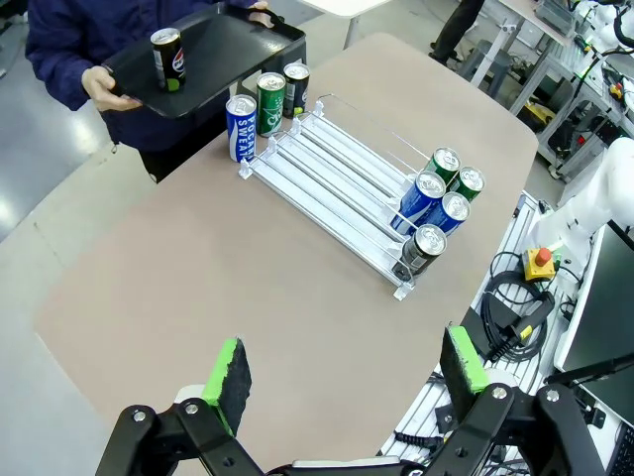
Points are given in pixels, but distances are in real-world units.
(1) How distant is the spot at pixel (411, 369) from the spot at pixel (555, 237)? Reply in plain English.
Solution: Roughly 59.0 centimeters in a straight line.
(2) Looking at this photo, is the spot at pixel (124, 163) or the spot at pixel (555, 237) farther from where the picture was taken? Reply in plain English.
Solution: The spot at pixel (124, 163) lies farther out.
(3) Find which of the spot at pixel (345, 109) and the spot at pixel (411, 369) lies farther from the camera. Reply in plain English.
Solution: The spot at pixel (345, 109), I'd say.
